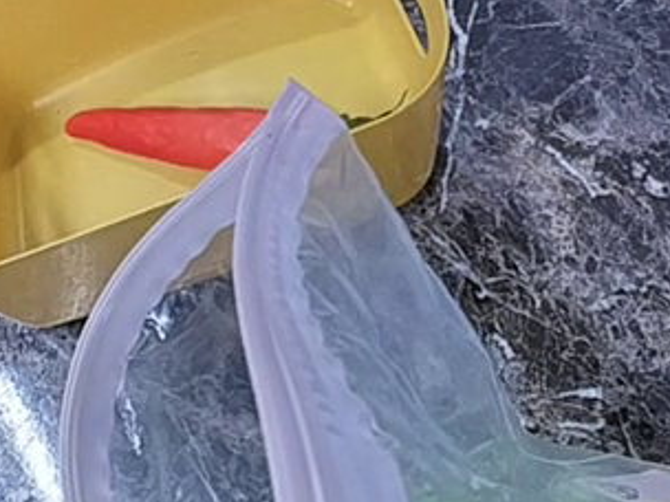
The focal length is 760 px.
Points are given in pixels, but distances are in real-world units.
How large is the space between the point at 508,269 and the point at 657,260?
3.35 inches

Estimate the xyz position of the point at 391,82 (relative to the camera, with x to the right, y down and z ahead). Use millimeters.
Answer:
(35, -104, 458)

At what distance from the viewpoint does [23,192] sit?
47.5 centimetres

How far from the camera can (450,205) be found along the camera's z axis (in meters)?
0.42

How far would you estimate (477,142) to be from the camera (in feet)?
1.44

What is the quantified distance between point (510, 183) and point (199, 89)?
0.21 meters

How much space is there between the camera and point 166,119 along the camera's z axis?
443mm

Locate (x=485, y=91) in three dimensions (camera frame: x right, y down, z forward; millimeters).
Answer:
(92, -98, 451)

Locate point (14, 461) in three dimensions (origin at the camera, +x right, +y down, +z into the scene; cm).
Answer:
(-19.0, 12.3, 40.8)

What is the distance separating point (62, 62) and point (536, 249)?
0.33 meters

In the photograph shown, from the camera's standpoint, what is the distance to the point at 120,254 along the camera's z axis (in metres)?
0.35

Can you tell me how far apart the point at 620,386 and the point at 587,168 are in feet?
0.42

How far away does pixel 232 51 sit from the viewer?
19.26 inches

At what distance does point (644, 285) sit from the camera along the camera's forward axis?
38.7 cm

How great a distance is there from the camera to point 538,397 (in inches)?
14.77

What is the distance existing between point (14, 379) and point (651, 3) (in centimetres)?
47.6

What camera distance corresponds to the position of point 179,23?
48.9 cm
